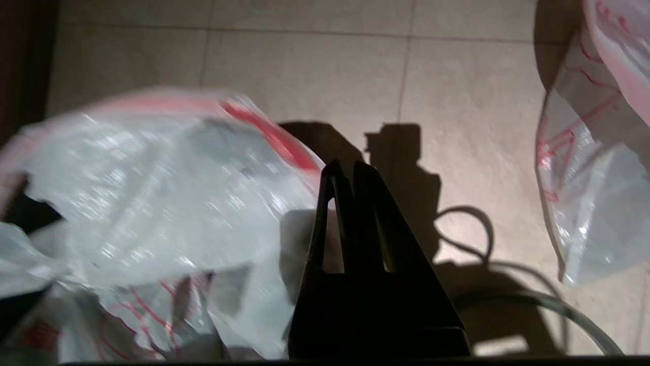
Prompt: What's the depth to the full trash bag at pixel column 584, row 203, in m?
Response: Relative to the camera, the full trash bag at pixel column 584, row 203 sits at a depth of 0.352m.

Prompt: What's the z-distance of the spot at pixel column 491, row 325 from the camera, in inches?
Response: The spot at pixel column 491, row 325 lies at roughly 15.9in from the camera.

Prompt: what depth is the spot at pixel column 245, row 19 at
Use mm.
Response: The estimated depth of the spot at pixel column 245, row 19 from the camera is 504mm.

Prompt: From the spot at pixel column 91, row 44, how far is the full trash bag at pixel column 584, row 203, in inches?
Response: The actual distance between the spot at pixel column 91, row 44 and the full trash bag at pixel column 584, row 203 is close to 30.3in.

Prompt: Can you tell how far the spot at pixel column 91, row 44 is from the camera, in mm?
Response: In this image, the depth of the spot at pixel column 91, row 44 is roughly 565mm.

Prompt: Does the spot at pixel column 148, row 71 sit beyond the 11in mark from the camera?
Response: yes

